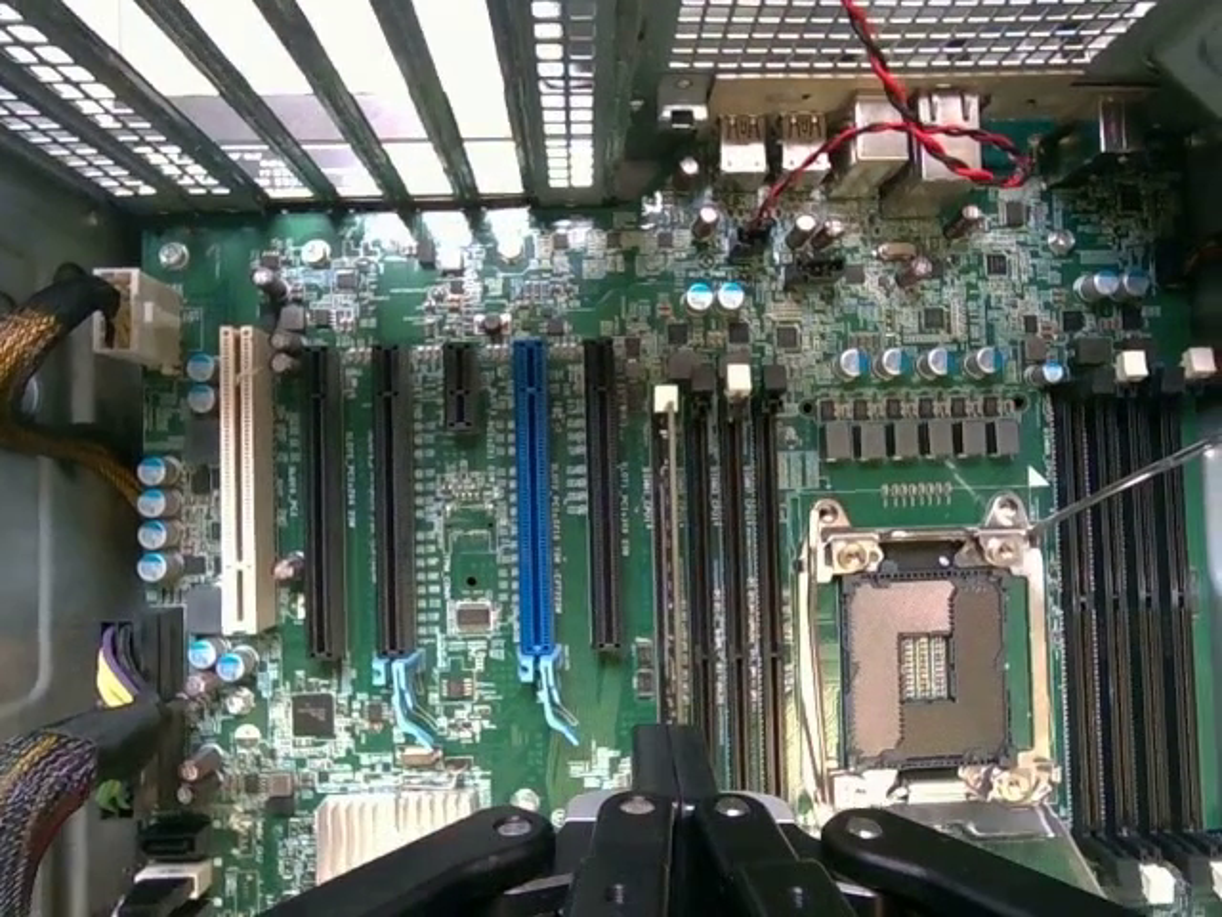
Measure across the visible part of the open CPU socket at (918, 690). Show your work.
Physical size ≈ 8.1 cm
Edge pixels: (907, 529), (926, 802)
Size in pixels = √((926 − 907)² + (802 − 529)²) = 274 px
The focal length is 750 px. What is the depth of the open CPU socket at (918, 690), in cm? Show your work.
Depth = focal length × physical size / size in pixels = 750 × 8.1 / 274 = 22.2 cm
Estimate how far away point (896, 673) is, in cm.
22.5
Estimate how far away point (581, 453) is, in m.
0.227
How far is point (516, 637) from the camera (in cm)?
22.3
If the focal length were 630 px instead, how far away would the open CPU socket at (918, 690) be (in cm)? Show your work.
Depth = focal length × physical size / size in pixels = 630 × 8.1 / 274 = 18.6 cm
